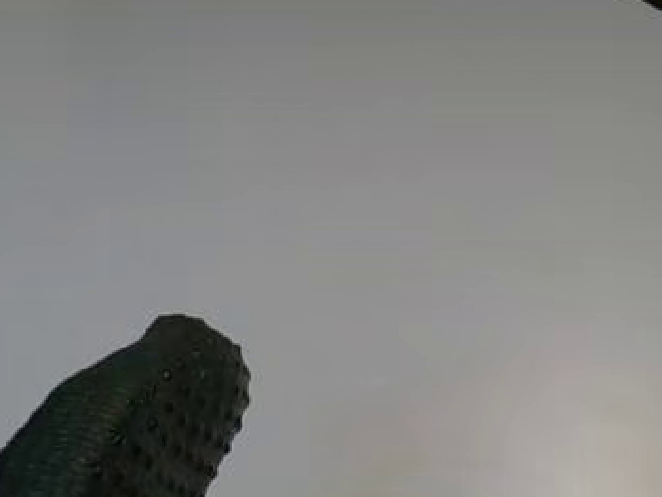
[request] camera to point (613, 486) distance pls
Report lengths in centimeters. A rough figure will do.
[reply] About 15 cm.
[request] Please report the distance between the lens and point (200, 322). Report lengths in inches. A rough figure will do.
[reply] About 4 in.
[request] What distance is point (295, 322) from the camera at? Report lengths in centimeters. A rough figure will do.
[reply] About 20 cm.
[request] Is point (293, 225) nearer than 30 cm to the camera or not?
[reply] Yes.
